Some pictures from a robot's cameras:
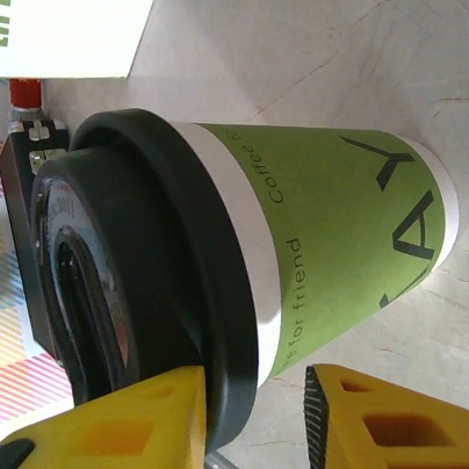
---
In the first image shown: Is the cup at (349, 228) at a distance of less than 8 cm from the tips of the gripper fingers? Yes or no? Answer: Yes.
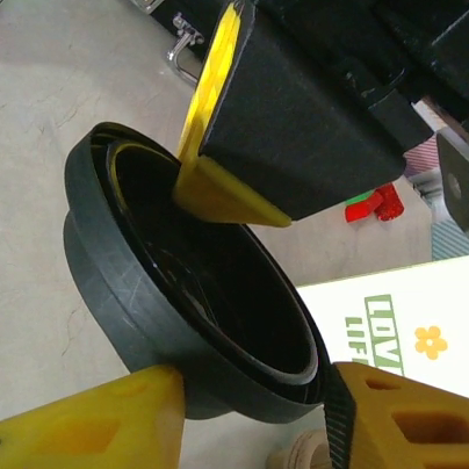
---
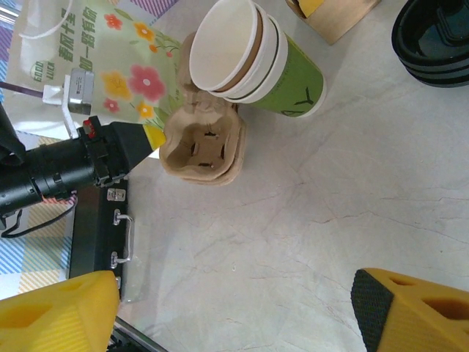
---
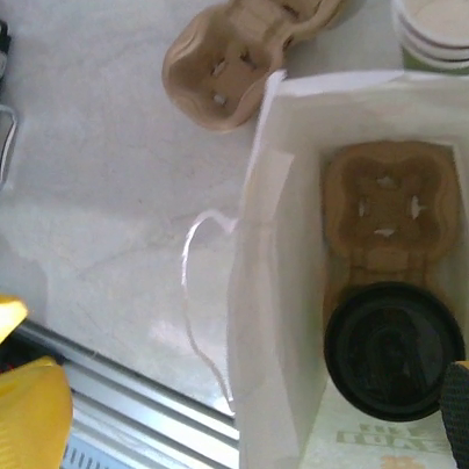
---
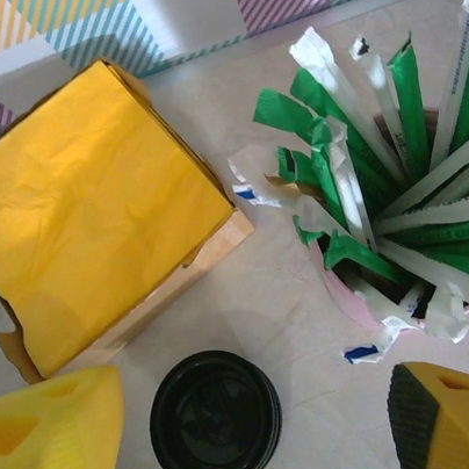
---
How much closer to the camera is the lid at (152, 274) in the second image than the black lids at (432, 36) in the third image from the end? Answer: 15.4 cm.
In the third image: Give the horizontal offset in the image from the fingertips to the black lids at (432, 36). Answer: Right by 16.6 cm.
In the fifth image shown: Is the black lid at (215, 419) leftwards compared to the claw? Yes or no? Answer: Yes.
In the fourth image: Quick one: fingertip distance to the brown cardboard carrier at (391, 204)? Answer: 33.6 cm.
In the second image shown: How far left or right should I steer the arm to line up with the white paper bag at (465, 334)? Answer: Right by 15.1 cm.
